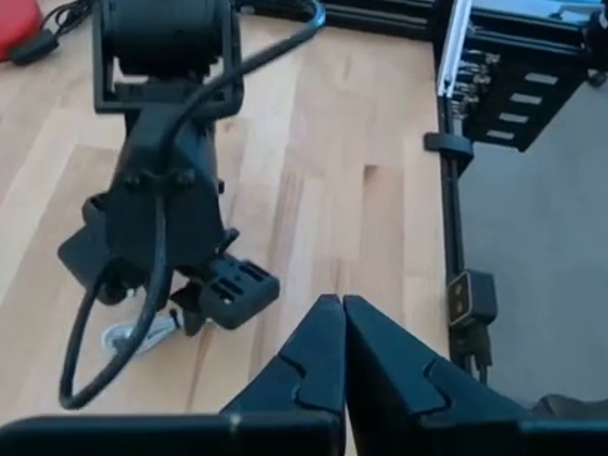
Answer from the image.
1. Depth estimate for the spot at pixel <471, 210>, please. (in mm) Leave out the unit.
1670
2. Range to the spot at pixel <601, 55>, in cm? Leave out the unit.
71.1
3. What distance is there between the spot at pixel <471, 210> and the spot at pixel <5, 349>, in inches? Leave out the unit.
59.9
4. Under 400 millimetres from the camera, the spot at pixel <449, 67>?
No.
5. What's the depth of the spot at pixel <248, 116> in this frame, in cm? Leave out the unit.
59.2
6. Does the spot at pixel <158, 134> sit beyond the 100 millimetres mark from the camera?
Yes.
